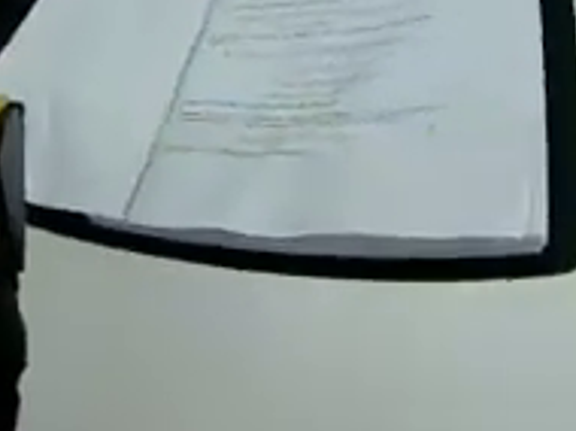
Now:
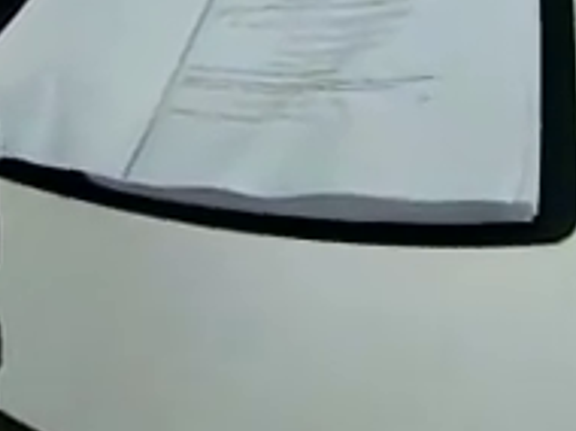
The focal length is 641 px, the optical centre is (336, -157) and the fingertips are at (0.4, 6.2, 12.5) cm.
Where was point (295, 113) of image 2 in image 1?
[295, 148]
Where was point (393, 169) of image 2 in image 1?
[399, 204]
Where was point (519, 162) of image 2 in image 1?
[527, 194]
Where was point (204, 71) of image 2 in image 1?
[200, 105]
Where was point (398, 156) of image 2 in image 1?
[404, 190]
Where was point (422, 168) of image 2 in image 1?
[429, 202]
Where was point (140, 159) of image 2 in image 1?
[139, 199]
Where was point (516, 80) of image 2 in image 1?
[520, 107]
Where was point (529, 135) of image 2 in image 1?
[535, 165]
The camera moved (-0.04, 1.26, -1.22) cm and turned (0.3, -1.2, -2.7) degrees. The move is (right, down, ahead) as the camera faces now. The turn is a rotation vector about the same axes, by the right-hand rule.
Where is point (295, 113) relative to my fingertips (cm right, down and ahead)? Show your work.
Match in image 1: (295, 148)
Lens distortion: too large to triangulate
Estimated depth ≈ 27.0 cm
Right of the camera ≈ -1.9 cm
Down from the camera ≈ 12.2 cm
From the fingertips = (right, down, depth) - fingertips = (-1.9, 12.2, 27.0) - (0.4, 6.2, 12.5) = (-2.3, 6.0, 14.5) cm
Is that point where the fingertips would close? no
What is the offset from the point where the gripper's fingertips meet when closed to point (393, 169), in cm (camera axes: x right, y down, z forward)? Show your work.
Match in image 1: (399, 204)
Lens distortion: too large to triangulate
Estimated depth ≈ 22.7 cm
Right of the camera ≈ 2.2 cm
Down from the camera ≈ 12.8 cm
From the fingertips = (right, down, depth) - fingertips = (2.2, 12.8, 22.7) - (0.4, 6.2, 12.5) = (1.8, 6.6, 10.2) cm
Is that point where the fingertips would close? no
